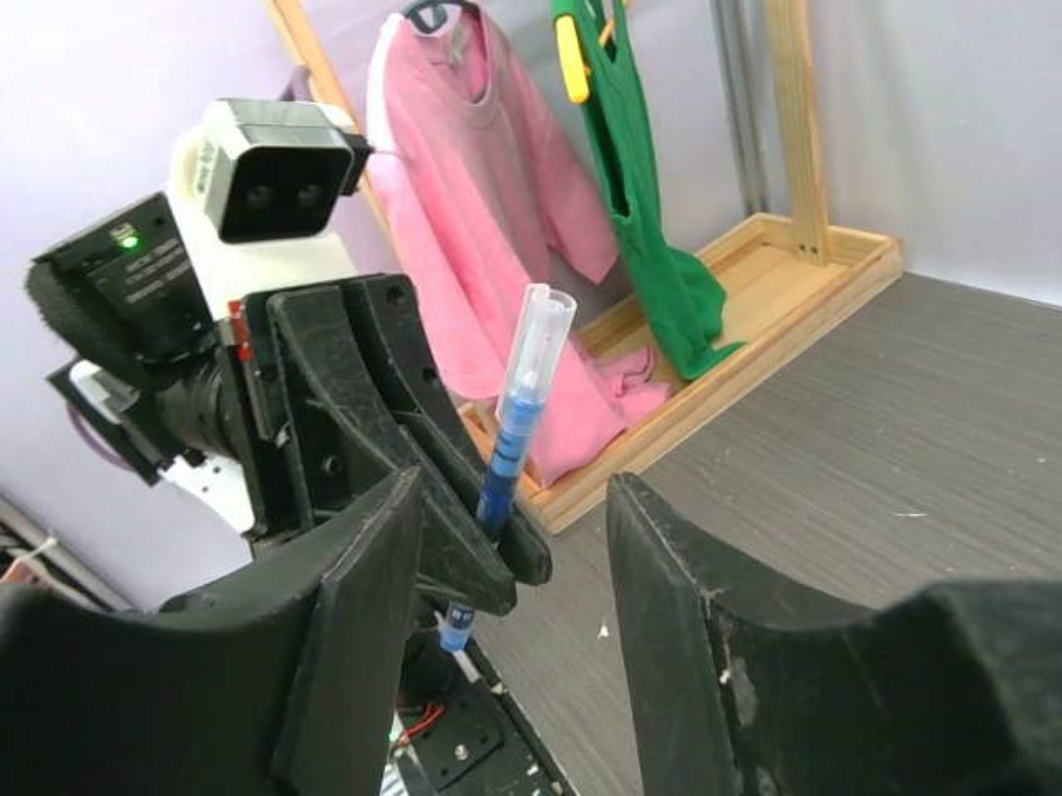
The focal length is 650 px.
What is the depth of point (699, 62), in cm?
85.4
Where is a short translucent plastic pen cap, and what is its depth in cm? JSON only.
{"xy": [548, 314], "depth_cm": 15.8}
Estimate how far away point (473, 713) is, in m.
0.565
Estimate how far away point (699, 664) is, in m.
0.071
